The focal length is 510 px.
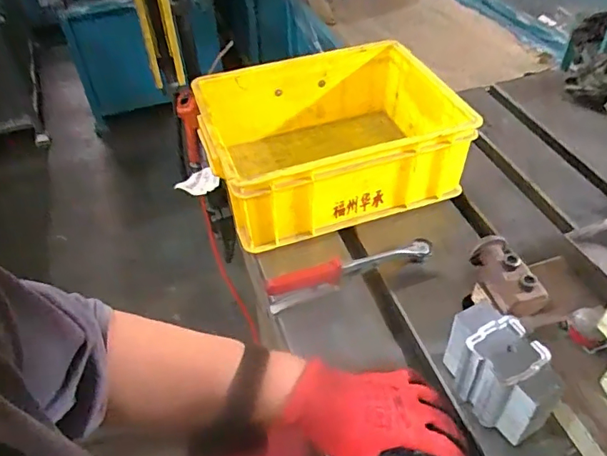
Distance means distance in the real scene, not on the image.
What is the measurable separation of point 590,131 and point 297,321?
649 millimetres

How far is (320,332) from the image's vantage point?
23.20 inches

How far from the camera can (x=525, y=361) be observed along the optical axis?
463 millimetres

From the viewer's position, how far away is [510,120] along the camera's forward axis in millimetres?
871

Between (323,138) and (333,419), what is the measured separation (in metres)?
0.56

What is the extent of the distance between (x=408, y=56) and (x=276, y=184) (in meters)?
0.37

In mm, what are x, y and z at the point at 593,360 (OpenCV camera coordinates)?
(293, 134, 517)

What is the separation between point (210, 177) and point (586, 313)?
0.50 meters

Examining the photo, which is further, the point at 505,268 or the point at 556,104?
the point at 556,104

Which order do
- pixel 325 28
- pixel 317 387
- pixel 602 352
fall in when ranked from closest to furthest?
pixel 317 387, pixel 602 352, pixel 325 28

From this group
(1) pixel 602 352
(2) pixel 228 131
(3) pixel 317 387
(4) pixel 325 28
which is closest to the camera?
(3) pixel 317 387

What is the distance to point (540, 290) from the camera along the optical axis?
0.54 m

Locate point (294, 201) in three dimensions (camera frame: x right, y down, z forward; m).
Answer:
(-0.011, -0.034, 0.642)

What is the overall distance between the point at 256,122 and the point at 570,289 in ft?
1.76

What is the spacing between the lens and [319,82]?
0.84 meters

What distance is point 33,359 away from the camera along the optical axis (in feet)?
1.06

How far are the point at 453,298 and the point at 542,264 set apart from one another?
4.40 inches

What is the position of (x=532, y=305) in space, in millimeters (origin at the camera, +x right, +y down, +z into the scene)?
(246, 83, 550)

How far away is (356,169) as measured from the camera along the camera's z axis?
64.2cm

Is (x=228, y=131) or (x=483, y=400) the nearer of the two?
(x=483, y=400)

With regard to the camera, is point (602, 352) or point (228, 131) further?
point (228, 131)

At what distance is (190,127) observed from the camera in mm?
949

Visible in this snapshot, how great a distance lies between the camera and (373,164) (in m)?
0.65
